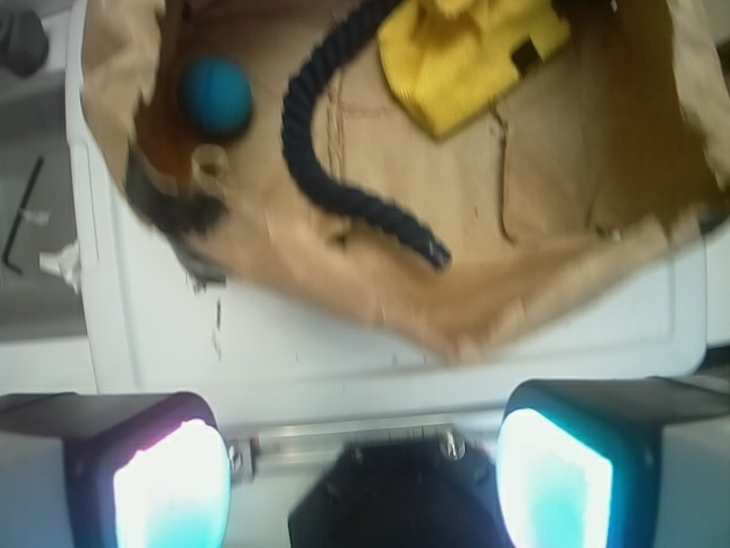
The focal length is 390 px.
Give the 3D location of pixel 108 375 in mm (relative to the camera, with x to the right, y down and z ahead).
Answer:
(-174, 69, 245)

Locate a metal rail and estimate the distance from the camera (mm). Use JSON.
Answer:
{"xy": [344, 433], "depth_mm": 249}

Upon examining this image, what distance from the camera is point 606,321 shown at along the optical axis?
249 millimetres

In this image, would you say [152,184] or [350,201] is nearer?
[152,184]

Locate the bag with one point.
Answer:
(482,328)

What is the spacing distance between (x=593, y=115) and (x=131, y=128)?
25.1 cm

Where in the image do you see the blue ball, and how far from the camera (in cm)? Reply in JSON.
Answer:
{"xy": [216, 94], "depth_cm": 20.9}

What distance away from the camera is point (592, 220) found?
0.237 meters

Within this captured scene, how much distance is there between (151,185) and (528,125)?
0.220 meters

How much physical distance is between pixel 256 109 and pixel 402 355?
181 mm

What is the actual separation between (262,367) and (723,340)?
1.046ft

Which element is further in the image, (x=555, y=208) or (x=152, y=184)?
(x=555, y=208)

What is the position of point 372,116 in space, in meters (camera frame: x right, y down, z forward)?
(0.005, -0.099, 0.242)

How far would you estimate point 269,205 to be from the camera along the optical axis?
23.8 cm

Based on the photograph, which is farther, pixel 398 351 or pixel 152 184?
pixel 398 351

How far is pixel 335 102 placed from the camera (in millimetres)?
238

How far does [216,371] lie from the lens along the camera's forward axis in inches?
9.73

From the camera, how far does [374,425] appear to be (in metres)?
0.248

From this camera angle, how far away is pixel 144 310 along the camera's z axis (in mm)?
246

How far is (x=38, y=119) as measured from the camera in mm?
262

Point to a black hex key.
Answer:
(23, 211)
